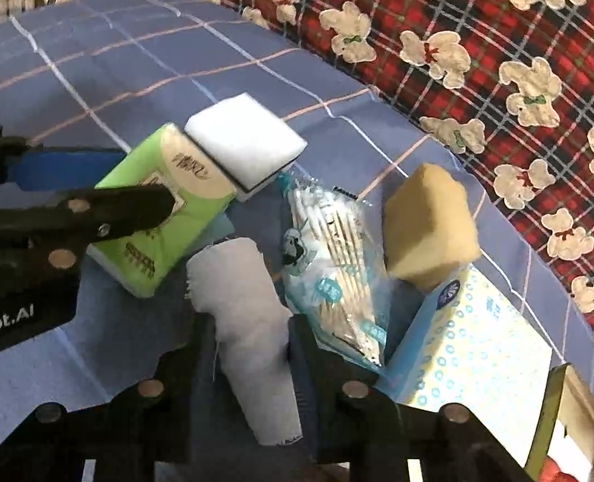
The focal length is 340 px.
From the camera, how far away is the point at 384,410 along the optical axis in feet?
0.238

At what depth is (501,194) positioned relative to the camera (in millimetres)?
339

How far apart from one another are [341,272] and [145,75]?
9.08 inches

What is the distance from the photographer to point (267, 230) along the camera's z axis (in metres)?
0.202

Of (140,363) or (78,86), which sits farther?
(78,86)

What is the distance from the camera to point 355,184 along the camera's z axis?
25.5 cm

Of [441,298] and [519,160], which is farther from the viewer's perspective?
[519,160]

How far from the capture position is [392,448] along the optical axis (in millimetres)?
59

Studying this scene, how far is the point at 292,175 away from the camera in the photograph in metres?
0.216

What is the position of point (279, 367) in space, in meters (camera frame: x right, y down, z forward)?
(-0.005, 0.044, 0.113)

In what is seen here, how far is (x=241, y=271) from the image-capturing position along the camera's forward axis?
12.2 cm

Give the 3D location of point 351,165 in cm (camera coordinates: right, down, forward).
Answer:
(4.5, -6.0, 26.7)

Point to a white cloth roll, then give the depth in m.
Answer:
(245, 326), 0.114 m

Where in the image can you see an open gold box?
(578, 431)

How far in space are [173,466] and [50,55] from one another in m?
0.342

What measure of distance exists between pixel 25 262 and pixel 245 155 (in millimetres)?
145

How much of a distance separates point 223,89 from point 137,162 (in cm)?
16.7

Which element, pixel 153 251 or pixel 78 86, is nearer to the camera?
pixel 153 251

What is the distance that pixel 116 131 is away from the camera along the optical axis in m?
0.200
